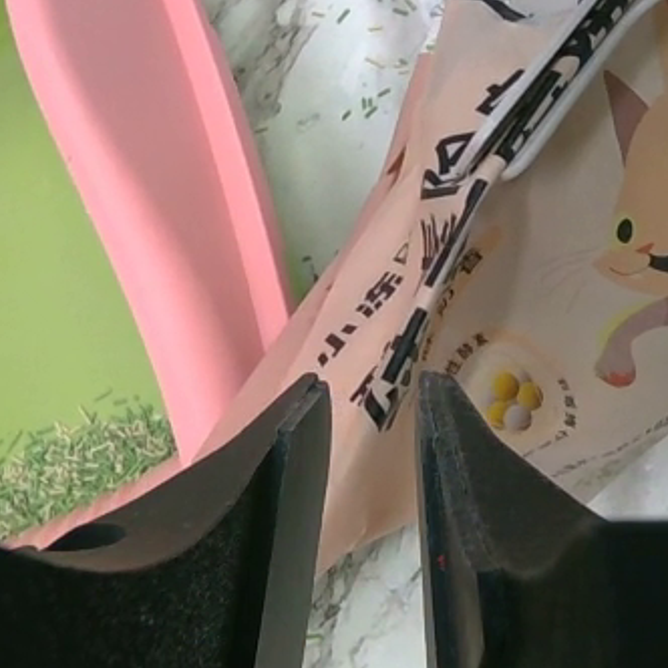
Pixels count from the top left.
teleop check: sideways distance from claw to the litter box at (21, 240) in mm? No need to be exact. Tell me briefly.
Maybe 195 mm left.
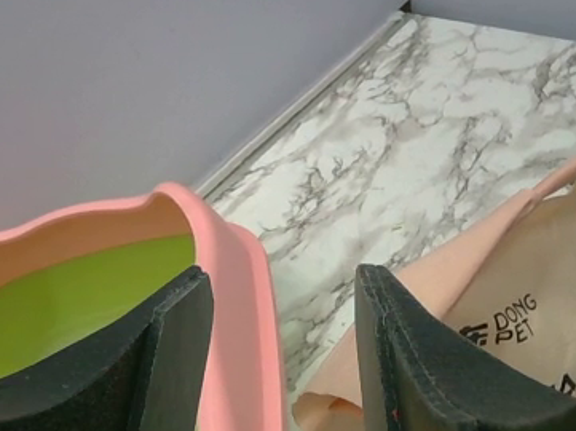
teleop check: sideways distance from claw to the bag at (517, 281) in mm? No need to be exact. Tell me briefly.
Maybe 87 mm right.
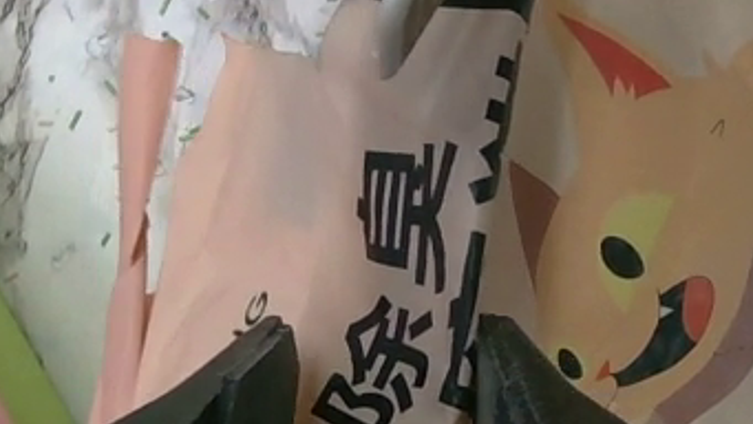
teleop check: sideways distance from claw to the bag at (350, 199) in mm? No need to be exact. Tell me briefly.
Maybe 5 mm left.
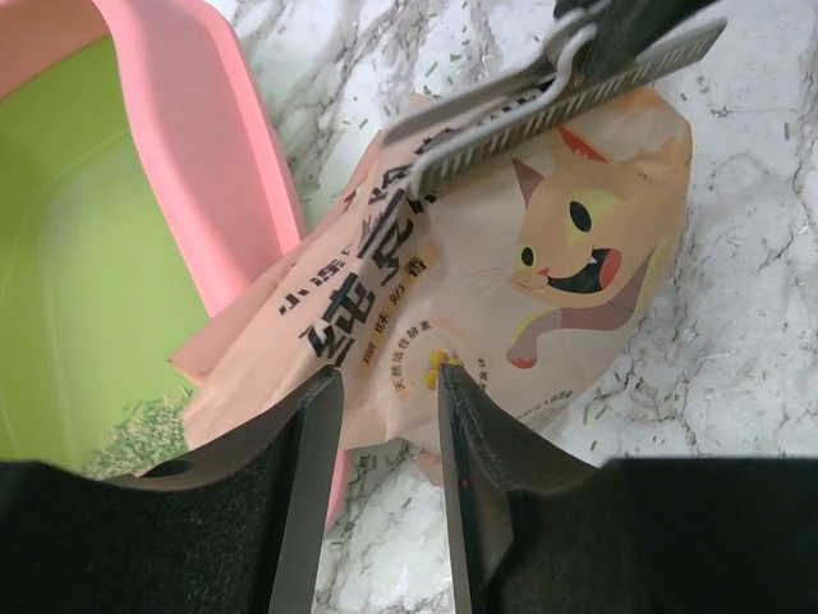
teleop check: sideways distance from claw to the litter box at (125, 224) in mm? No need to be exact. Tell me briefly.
Maybe 220 mm left.
